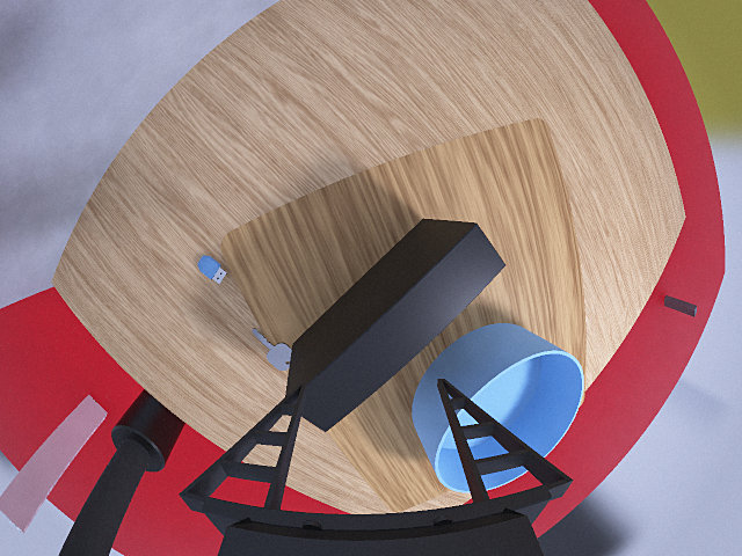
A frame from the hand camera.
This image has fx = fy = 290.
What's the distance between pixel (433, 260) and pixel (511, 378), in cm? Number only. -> 26
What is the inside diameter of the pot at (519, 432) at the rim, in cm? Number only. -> 20
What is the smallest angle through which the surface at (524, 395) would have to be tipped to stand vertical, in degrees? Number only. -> 89
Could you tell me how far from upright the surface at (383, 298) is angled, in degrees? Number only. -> 0
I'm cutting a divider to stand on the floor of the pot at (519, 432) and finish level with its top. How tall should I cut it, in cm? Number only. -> 8
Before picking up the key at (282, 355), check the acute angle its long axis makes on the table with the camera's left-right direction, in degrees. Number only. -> 51
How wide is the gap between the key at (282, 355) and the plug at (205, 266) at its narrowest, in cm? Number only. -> 6
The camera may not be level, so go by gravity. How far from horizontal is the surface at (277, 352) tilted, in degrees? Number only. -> 1
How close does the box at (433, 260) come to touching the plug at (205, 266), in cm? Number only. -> 9
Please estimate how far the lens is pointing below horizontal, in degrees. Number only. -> 74
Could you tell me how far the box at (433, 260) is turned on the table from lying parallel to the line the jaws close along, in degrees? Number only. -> 41
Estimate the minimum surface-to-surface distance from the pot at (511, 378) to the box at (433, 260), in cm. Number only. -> 9
